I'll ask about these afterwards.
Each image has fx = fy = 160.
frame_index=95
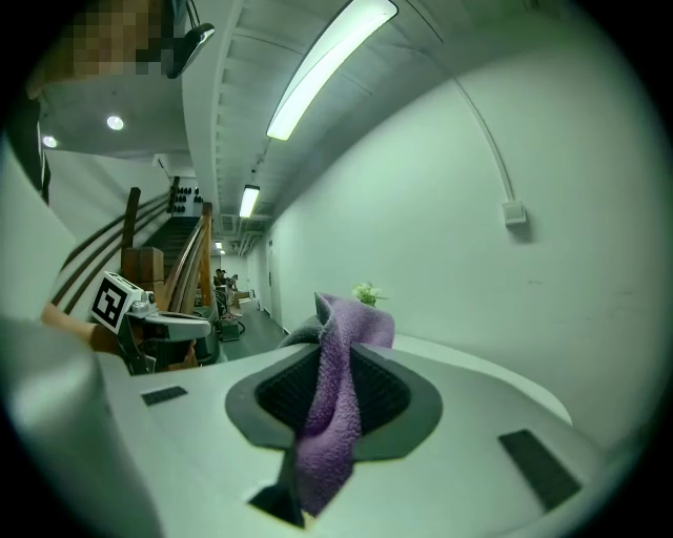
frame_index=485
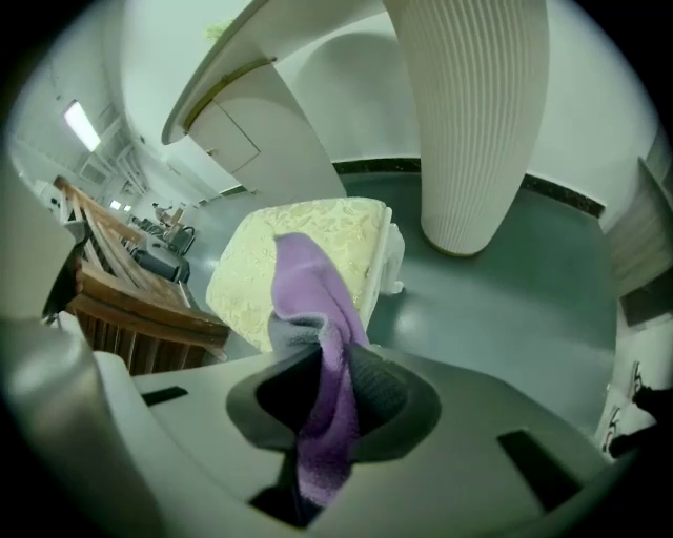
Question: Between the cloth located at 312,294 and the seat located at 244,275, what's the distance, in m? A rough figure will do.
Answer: About 0.2m.

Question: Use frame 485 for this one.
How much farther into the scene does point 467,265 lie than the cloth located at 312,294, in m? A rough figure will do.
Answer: About 0.4m.

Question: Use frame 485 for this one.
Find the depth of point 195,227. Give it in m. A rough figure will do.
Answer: About 2.3m.

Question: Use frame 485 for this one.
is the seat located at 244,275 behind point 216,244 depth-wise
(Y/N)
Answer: N.

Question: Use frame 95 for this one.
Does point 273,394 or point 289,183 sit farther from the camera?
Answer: Point 289,183.

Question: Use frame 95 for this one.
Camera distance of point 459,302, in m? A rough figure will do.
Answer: About 0.6m.

